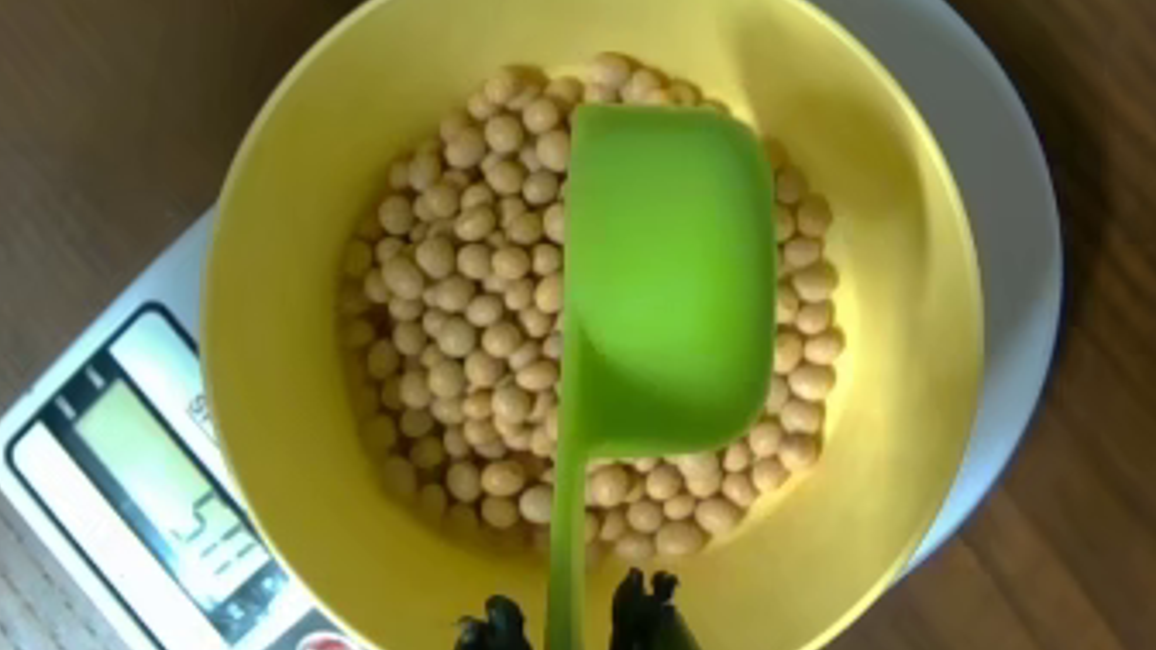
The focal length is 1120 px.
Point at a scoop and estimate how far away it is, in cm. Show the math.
Location: (669, 177)
Edges: (562, 402), (758, 412)
Size in the image = sqrt((758 - 562)^2 + (412 - 402)^2) = 196 px
Real size ≈ 2.2 cm
Depth = focal length * real size / size in the image = 1120 * 2.2 / 196 = 12.6 cm
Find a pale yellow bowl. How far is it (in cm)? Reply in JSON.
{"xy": [538, 1], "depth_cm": 18.3}
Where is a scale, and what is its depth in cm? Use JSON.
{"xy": [111, 469], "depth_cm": 24.6}
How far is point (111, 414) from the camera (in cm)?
24.5
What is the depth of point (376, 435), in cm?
20.6
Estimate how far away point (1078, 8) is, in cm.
23.9
